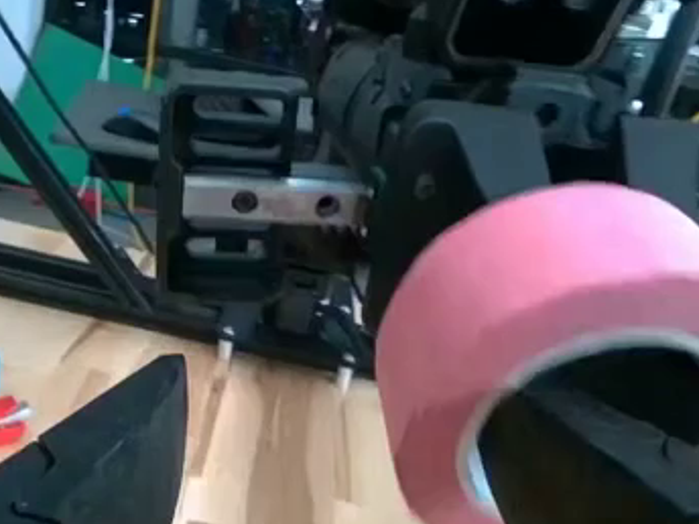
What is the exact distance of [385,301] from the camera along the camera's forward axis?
153mm

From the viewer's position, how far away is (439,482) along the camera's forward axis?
0.339 ft

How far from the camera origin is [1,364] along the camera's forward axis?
18.22 inches

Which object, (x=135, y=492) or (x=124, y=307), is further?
(x=124, y=307)

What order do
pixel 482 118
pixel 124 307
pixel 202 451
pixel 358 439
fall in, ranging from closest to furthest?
1. pixel 482 118
2. pixel 202 451
3. pixel 358 439
4. pixel 124 307

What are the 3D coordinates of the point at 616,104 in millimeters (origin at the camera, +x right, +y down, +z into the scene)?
(69, -41, 183)

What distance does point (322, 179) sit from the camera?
0.521 ft

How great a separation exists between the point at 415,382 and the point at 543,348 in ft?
0.061

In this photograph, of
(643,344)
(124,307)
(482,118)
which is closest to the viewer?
(643,344)

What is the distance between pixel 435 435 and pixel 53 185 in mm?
508

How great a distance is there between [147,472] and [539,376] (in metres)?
0.055

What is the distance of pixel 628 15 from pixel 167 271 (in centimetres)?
13.1

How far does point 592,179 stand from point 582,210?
79 millimetres

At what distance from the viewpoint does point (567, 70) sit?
18.1 cm

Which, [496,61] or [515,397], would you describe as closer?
[515,397]

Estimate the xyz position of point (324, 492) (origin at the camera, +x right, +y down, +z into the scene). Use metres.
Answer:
(-0.018, 0.152, 0.436)

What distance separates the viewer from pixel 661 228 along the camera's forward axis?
0.101 metres

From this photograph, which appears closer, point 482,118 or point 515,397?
point 515,397

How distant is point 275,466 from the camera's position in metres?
0.446

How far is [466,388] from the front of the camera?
0.311ft

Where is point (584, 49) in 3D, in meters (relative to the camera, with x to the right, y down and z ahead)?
(0.060, -0.055, 0.178)

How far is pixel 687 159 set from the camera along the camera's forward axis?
161 mm

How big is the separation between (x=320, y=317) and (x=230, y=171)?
0.468 meters
